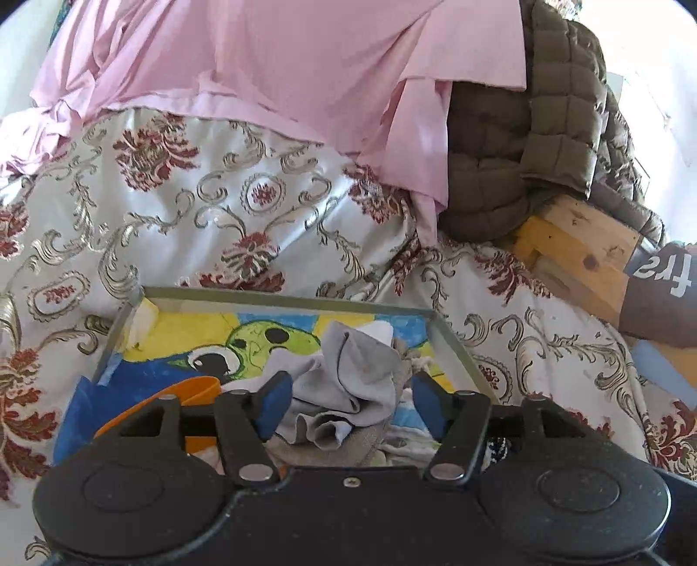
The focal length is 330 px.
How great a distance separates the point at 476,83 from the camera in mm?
502

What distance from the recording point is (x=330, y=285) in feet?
1.373

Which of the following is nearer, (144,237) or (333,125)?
(144,237)

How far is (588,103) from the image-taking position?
0.382m

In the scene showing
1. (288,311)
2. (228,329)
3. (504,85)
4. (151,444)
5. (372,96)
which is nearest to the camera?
(151,444)

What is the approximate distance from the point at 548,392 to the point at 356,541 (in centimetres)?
31.8

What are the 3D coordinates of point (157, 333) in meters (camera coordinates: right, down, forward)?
(-0.197, 0.033, 0.285)

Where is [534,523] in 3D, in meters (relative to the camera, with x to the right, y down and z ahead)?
(0.030, 0.037, 0.038)

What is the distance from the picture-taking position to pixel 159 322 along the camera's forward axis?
0.295m

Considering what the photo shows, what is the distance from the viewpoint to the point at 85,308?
0.250 meters

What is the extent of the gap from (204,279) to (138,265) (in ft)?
0.270

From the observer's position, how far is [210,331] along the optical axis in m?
0.312

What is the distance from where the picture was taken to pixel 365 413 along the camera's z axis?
0.563 ft

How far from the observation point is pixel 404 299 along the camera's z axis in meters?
0.491

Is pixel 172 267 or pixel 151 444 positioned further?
pixel 172 267

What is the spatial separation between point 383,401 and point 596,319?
15.13 inches

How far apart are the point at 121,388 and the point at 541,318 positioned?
46.5cm

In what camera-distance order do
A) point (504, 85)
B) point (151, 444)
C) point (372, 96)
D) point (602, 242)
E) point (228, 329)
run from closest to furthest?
point (151, 444) < point (228, 329) < point (602, 242) < point (504, 85) < point (372, 96)

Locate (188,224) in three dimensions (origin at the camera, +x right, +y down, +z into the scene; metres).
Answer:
(-0.206, -0.097, 0.365)

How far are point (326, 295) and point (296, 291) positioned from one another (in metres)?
0.043

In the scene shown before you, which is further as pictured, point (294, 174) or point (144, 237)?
point (294, 174)

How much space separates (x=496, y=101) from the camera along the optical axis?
0.505m

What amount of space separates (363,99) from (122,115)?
1.877ft
